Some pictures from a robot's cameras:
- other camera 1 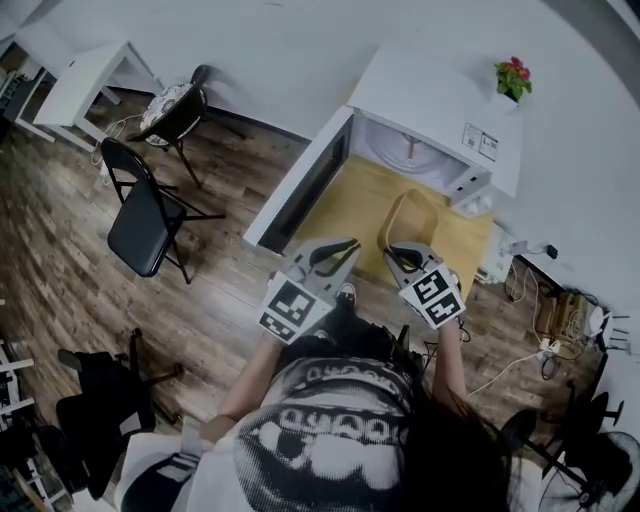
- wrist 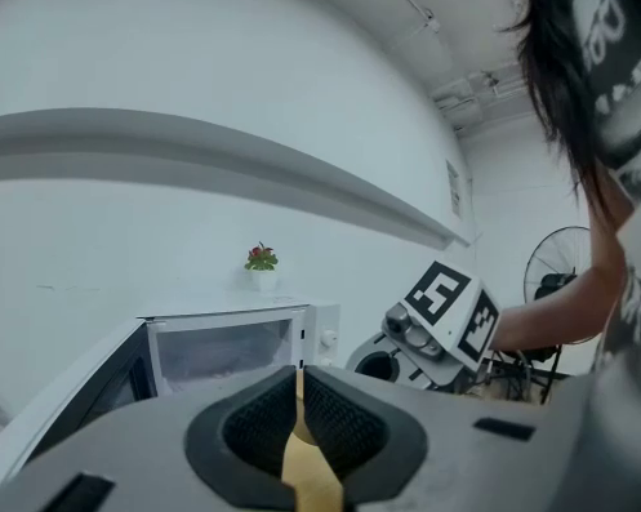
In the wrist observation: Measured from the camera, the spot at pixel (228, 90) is 0.500 m away.
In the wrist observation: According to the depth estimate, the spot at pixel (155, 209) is 0.492 m from the camera.
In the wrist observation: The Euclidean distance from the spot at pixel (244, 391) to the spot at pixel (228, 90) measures 0.798 m.
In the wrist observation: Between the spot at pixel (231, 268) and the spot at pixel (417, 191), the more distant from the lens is the spot at pixel (417, 191).
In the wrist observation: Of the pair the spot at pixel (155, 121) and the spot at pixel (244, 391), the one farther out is the spot at pixel (155, 121).
